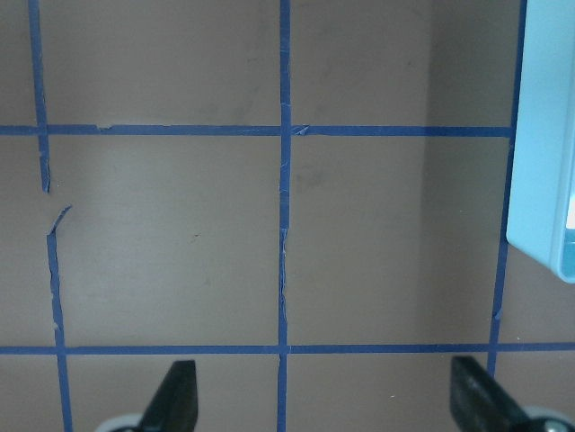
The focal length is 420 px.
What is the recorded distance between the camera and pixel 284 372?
47.1cm

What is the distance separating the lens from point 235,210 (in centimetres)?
43.8

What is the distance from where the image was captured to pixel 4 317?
45.2 centimetres

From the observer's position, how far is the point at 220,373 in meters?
0.469

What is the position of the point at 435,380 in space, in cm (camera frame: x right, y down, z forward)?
(16.4, 19.2, 47.7)

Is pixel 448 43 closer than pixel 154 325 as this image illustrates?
Yes

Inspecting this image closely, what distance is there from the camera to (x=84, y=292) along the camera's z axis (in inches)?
17.68

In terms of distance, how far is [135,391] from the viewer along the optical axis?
471 mm

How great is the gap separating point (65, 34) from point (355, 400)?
495mm

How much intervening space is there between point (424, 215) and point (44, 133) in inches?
15.83

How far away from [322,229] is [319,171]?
0.062 meters

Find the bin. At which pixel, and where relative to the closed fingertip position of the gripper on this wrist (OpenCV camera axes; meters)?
[546,135], offset (0.218, -0.130, 0.214)

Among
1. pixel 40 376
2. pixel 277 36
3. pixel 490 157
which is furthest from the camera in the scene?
pixel 40 376

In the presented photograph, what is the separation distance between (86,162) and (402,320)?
0.377m

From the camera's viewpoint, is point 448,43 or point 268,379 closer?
point 448,43

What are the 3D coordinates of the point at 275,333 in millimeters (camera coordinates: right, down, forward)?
(-20, 134, 462)

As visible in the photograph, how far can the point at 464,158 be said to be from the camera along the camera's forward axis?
1.427 ft

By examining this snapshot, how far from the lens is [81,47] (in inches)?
16.01
